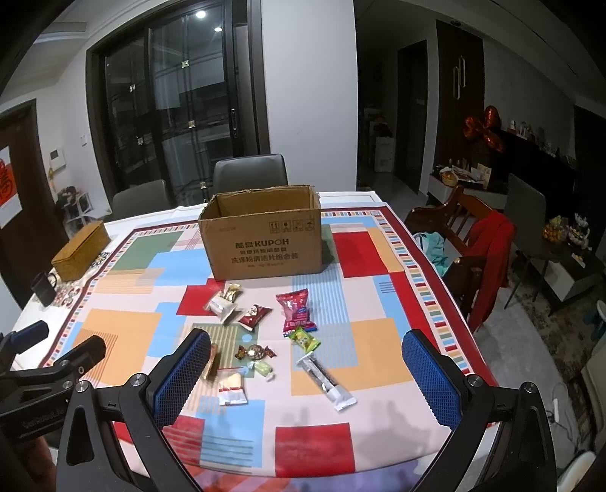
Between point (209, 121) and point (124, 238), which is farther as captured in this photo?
point (209, 121)

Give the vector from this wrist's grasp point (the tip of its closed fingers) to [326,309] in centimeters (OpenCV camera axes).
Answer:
(3.5, 5.3, 29.5)

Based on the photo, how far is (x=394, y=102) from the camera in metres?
2.810

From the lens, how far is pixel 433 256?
782 millimetres

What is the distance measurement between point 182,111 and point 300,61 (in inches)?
36.43

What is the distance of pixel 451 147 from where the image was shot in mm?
2045

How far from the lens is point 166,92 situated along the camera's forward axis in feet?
3.862

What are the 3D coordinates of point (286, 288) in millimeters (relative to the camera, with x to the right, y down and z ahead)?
(-40, 56, 473)

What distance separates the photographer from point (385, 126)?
3187mm

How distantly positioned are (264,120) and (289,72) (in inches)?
14.95

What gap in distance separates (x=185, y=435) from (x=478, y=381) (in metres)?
0.352

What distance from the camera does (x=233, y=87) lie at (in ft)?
3.999

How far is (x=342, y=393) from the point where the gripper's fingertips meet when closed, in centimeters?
21.6

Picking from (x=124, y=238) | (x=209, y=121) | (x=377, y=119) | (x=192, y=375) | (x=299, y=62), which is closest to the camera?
(x=192, y=375)

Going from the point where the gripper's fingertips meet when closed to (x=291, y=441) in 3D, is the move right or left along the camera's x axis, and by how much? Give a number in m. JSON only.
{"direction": "left", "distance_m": 0.021}

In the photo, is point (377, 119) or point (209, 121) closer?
point (209, 121)

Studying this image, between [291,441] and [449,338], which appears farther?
[449,338]

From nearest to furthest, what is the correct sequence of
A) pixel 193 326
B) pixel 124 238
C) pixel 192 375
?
pixel 192 375, pixel 193 326, pixel 124 238

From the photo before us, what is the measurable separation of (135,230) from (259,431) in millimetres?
878

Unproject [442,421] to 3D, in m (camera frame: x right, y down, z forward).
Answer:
(0.051, 0.060, 0.061)

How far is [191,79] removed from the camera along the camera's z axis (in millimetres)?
1142

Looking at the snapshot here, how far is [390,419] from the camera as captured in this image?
25.1 cm

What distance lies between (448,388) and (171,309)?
1.639 ft

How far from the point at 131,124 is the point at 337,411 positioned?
2.269m

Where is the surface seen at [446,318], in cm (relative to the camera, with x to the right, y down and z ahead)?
(26.6, 11.0, 37.8)

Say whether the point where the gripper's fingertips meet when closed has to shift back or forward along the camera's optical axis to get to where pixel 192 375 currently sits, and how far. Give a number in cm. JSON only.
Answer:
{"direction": "back", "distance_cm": 4.5}

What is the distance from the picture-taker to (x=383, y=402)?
273 mm
